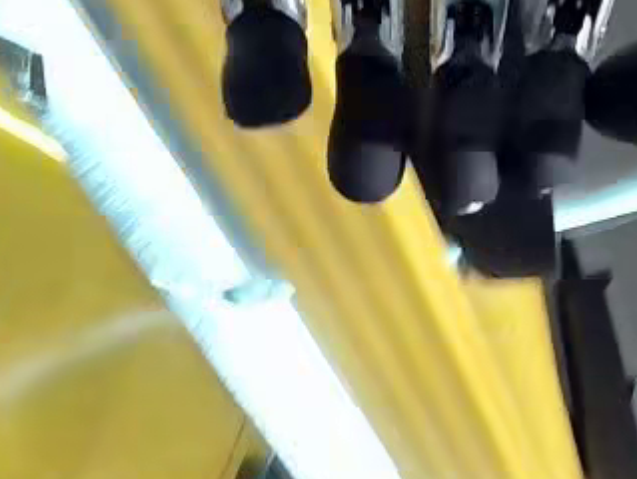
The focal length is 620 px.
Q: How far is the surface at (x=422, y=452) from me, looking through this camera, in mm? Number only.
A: 283
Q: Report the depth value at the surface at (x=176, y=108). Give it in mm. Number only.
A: 230
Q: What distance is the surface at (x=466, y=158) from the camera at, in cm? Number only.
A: 10.5
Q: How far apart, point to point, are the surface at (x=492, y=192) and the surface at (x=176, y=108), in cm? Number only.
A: 15.3
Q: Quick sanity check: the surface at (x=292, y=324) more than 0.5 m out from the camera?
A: Nope.
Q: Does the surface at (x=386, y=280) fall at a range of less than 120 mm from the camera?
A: Nope.
